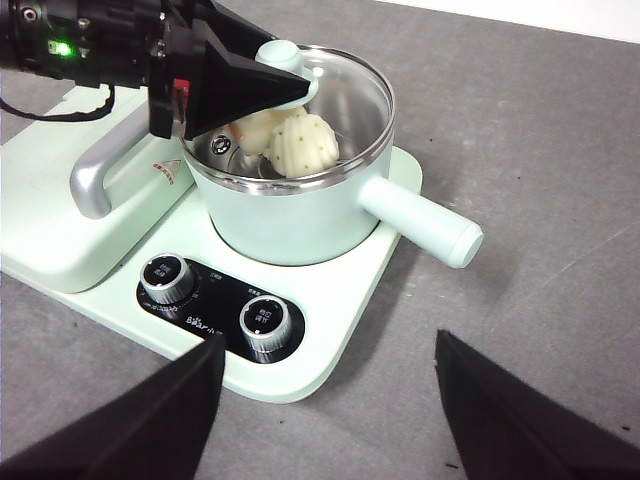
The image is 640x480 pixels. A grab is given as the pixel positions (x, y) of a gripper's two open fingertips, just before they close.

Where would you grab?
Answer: [[226, 335], [309, 320]]

